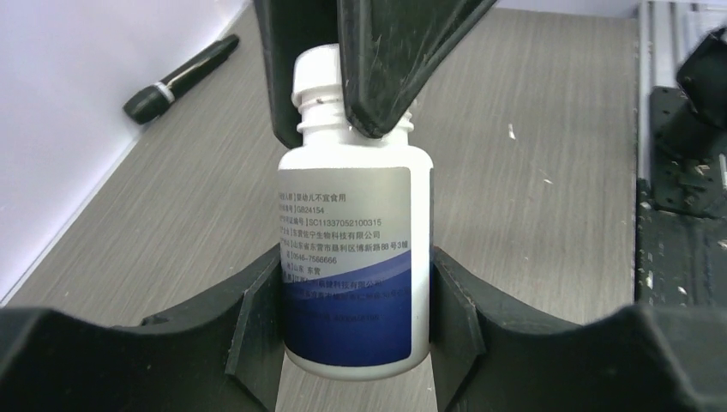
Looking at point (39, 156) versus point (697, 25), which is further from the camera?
point (697, 25)

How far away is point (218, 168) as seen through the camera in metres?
0.542

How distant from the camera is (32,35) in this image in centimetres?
45.8

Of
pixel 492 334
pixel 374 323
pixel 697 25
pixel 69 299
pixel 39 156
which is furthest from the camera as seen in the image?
pixel 697 25

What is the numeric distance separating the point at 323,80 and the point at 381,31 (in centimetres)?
2.1

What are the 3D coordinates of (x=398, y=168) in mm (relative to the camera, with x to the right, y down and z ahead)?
(10, -10, 101)

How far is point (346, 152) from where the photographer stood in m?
0.101

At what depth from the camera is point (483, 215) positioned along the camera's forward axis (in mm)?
449

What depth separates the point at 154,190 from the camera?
0.535 m

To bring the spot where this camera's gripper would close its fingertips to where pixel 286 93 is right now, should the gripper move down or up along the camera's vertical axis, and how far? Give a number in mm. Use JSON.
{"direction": "up", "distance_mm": 58}

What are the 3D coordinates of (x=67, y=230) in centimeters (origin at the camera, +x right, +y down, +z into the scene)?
(-41.8, 3.3, 51.7)

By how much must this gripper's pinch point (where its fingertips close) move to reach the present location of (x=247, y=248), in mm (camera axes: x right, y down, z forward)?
(-143, 34, 317)

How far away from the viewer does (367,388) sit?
1.203 ft

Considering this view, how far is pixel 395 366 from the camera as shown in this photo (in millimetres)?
106

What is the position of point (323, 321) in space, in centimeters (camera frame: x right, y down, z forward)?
(-1.1, 3.2, 10.4)

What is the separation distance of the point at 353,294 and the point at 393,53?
64 millimetres

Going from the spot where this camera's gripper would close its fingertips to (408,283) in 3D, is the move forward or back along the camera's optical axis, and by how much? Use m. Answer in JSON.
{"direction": "back", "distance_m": 0.043}

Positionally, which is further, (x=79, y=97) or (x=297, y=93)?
(x=79, y=97)

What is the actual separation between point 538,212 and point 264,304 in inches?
16.28

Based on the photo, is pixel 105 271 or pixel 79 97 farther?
pixel 79 97

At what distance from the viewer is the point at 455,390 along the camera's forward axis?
0.096 meters

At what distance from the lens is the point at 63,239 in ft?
1.677

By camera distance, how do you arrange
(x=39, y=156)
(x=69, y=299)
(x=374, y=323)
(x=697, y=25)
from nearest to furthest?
(x=374, y=323) → (x=69, y=299) → (x=39, y=156) → (x=697, y=25)

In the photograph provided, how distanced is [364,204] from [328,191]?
0.034 ft

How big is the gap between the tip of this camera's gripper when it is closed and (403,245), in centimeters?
4.8

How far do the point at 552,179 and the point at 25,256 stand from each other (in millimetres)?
707

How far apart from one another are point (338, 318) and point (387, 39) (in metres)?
0.075
